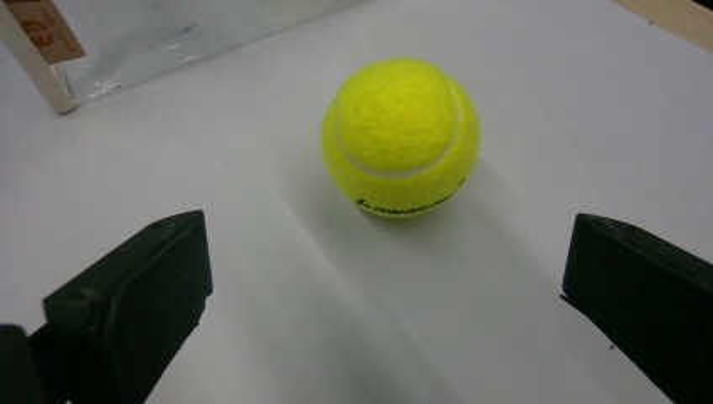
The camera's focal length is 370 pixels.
<question>0.076m of clearance, enough for the tennis ball? Yes or no?</question>
<answer>yes</answer>
<question>Tell me the distance between the camera and the tennis ball. Give it in metres. Round it. Leave out the unit.</question>
<answer>0.13</answer>
